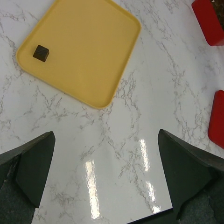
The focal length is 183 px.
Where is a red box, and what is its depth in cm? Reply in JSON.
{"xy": [214, 28], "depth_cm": 61.0}
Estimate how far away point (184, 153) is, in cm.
9.5
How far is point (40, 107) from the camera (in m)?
0.362
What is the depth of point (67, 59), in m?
0.410
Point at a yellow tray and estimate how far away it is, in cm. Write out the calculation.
Pixel: (91, 61)
Edges: (40, 20), (125, 67)
Apparent size = sqrt((125 - 40)^2 + (67 - 20)^2) = 97 px
Real size: about 22.3 cm
Distance = focal length * real size / apparent size = 183 * 22.3 / 97 = 42.1 cm
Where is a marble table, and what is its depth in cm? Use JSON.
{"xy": [95, 112], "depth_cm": 40.6}
